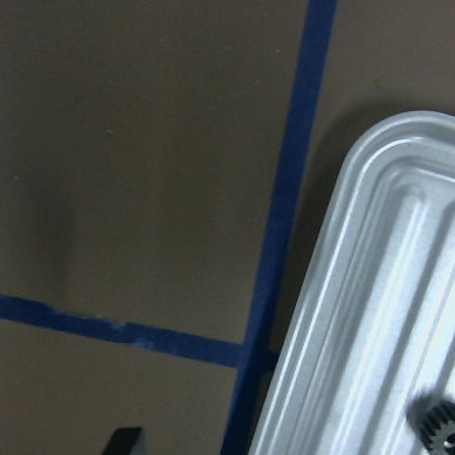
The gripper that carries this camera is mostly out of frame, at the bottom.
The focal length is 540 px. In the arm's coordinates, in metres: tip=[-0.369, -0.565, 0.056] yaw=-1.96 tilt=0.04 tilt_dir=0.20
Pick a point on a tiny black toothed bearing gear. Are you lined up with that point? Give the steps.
Tiny black toothed bearing gear: at (447, 426)
Going straight down, the gripper lands at: (300, 377)
Error right in the picture ≈ 0.056 m
Error up in the picture ≈ -0.017 m
Picture right, in the arm's axes = (cos(yaw), sin(yaw)) = (cos(-1.96), sin(-1.96)) = (-0.379, -0.925)
Picture up, in the arm's axes = (-sin(yaw), cos(yaw)) = (0.925, -0.379)
Move = error right · picture right + error up · picture up = 0.056 · (-0.379, -0.925) + (-0.017) · (0.925, -0.379) = (-0.037, -0.045) m
Goal = tip + move = (-0.369, -0.565) + (-0.037, -0.045) = (-0.406, -0.610) m
Length of the move = √((-0.037)² + (-0.045)²) = 0.058 m
Lined up (within 0.02 m)? 0.058 ≥ 0.02, so no
